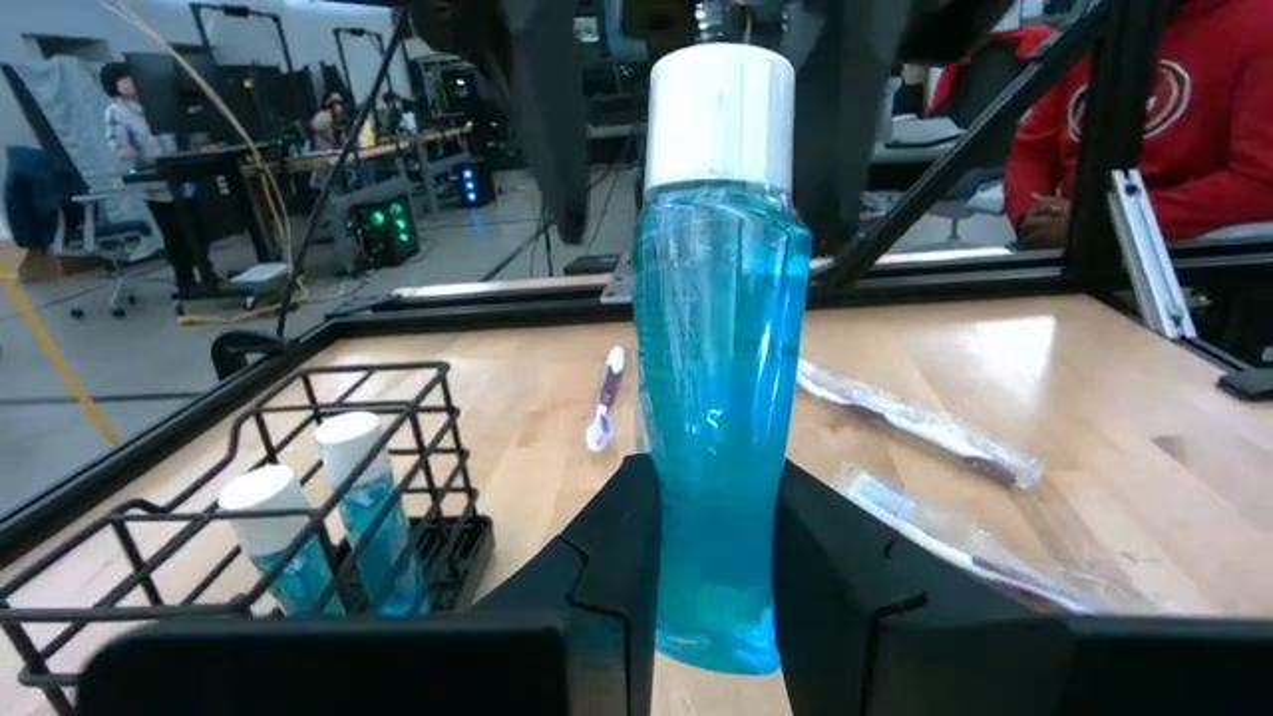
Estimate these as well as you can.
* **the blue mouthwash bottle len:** 9 cm
